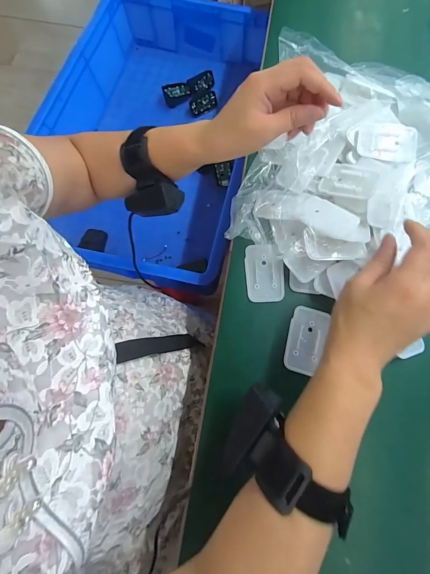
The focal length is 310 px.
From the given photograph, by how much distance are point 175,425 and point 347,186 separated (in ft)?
1.146

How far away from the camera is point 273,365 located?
1.135 feet

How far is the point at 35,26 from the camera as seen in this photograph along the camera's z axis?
1.291m

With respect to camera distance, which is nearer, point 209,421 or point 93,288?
point 93,288

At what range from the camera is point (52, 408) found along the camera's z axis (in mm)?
245

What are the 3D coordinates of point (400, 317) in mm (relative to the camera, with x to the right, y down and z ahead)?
(141, 20, 223)

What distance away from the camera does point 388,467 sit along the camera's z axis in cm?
33.8

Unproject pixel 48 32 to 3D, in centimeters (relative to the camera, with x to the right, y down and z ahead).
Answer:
(-74.3, -115.4, 130.4)

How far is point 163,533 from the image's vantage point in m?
0.415

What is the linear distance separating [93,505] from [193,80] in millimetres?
777

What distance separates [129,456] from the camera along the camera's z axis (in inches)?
13.57

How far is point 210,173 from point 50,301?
505mm

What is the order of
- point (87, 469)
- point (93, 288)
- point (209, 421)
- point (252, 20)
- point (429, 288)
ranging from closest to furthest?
point (429, 288), point (87, 469), point (93, 288), point (209, 421), point (252, 20)

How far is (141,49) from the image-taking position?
0.731 m

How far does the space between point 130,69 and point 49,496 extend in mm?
835

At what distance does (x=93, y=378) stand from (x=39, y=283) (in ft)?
0.281

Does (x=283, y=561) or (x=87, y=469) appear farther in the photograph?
(x=87, y=469)

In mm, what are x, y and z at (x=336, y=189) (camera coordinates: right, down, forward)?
(146, -119, 338)

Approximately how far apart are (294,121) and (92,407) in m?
0.290

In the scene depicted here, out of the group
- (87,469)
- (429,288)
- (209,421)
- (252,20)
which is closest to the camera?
(429,288)

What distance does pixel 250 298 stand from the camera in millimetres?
362

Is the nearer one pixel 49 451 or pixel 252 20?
pixel 49 451

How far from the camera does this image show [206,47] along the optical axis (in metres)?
0.696
